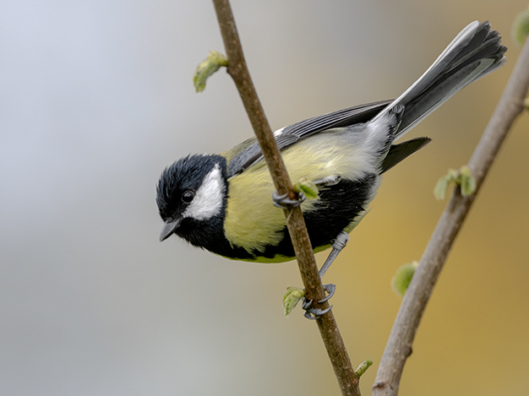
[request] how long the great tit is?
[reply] It comes to about 12.8 cm.
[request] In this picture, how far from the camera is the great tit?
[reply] It's roughly 31.2 cm from the lens.
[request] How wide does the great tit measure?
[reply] The great tit: about 4.3 cm.
